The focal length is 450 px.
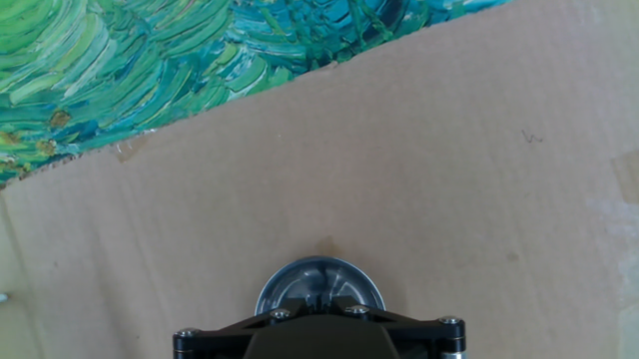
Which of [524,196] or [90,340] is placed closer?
[524,196]

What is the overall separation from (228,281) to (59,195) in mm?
124

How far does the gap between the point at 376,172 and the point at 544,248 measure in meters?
0.110

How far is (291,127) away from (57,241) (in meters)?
0.169

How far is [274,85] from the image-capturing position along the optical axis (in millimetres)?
287

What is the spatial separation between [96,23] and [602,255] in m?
0.348

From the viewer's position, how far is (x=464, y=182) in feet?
0.897

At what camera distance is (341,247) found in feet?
0.919

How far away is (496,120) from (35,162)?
0.975ft

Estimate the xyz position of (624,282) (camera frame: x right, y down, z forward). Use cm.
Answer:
(17.8, 5.7, 26.7)

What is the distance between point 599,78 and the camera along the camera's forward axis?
0.266m

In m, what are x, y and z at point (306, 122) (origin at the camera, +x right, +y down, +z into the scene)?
(-0.011, -0.040, 0.281)

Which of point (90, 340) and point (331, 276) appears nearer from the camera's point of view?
point (331, 276)

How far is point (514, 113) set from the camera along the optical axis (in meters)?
0.270

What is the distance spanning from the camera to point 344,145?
10.98 inches

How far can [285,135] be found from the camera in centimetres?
28.2

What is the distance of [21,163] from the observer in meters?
0.301

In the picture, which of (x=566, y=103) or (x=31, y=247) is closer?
(x=566, y=103)

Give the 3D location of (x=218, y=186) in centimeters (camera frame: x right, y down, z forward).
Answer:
(-6.7, 0.1, 28.5)

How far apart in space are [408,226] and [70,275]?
220 mm

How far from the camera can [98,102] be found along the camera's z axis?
0.969 feet
